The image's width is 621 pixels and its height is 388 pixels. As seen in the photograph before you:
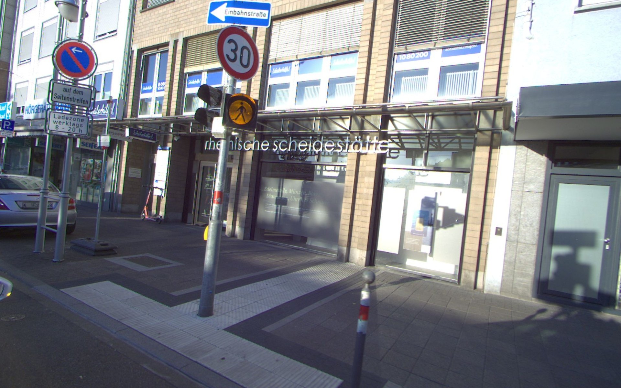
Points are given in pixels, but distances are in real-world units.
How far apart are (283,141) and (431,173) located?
478 centimetres

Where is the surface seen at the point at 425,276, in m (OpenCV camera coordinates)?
(2.48, 1.55, 6.97)

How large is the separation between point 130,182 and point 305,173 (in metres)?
9.15

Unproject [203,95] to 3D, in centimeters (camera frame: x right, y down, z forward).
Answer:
(-132, -125, 389)

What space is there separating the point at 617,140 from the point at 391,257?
5.02 m

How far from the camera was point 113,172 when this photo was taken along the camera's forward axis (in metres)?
12.7

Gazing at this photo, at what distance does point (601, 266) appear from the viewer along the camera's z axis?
5279 millimetres

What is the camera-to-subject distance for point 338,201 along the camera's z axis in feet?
27.2

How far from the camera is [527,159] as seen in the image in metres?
5.82

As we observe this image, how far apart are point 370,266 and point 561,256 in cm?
355

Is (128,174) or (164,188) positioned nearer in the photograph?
(164,188)

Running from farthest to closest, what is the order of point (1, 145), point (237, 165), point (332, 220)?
point (1, 145) → point (237, 165) → point (332, 220)

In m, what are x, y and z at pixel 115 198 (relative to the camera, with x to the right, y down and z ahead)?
(-7.84, -0.18, 12.75)

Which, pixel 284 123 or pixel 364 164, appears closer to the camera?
pixel 364 164

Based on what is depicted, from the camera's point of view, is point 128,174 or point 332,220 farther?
point 128,174

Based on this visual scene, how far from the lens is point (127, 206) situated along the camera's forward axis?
1276 centimetres

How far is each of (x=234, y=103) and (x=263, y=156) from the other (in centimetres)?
599

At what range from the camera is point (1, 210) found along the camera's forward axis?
629 centimetres

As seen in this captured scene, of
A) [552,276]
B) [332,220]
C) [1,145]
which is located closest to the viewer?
[552,276]

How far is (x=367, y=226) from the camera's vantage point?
7.32 meters

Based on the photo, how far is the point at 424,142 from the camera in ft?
27.1

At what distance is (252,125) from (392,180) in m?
5.80

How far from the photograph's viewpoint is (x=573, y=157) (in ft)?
25.7
